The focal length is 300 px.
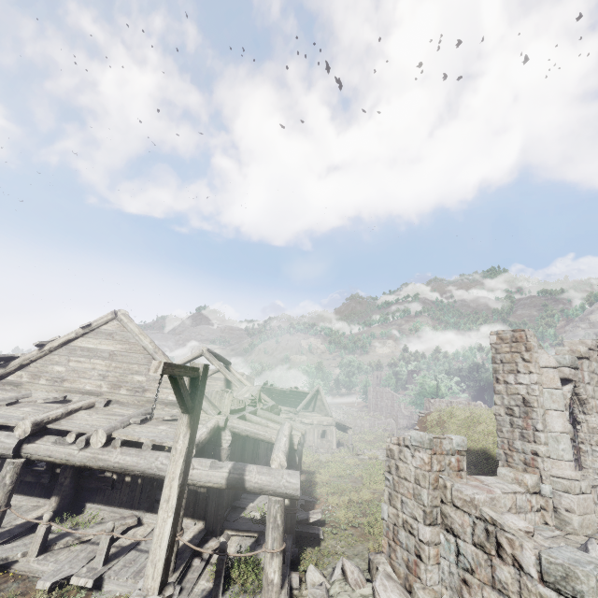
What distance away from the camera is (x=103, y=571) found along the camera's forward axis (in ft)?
21.3

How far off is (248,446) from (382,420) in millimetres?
50310

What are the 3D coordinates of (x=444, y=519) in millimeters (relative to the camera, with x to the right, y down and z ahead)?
(3009, 4576, 6191)

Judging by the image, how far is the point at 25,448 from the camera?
751 cm

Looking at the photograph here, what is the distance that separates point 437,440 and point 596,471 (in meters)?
8.42

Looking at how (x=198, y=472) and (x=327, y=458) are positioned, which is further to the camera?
(x=327, y=458)

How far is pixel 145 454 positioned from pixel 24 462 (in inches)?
117

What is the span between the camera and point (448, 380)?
158 ft

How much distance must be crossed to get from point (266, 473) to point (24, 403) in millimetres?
8059

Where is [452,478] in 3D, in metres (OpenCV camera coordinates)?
(3.39, 3.96, 6.59)

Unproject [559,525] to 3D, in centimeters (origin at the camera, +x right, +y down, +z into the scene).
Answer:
(691, 602, 794)

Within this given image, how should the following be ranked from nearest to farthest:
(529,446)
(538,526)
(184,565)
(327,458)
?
(184,565) → (538,526) → (529,446) → (327,458)

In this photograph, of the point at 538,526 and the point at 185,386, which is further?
the point at 538,526

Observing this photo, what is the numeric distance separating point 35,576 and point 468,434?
676 inches

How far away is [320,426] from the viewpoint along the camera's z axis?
102ft

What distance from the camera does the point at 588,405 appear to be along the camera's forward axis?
10789mm

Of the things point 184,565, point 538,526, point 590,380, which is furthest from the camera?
point 590,380

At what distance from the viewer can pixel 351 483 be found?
14.3 meters

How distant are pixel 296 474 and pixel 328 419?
25866mm

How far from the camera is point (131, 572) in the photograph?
21.8ft

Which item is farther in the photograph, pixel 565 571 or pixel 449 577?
pixel 449 577

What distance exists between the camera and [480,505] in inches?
223

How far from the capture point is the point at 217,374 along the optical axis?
947 inches
